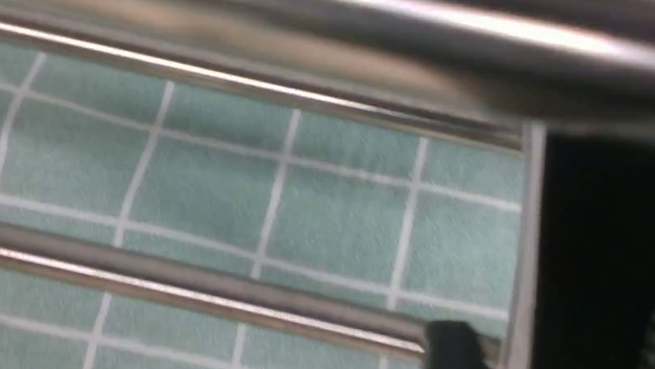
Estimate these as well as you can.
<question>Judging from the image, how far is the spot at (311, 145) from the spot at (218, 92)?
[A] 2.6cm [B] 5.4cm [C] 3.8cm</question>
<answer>C</answer>
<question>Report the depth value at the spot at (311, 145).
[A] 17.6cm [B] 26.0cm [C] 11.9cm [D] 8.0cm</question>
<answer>B</answer>
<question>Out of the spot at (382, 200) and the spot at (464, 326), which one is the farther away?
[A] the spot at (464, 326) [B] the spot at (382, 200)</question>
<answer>B</answer>
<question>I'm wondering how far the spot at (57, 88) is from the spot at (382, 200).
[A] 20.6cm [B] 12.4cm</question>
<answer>B</answer>
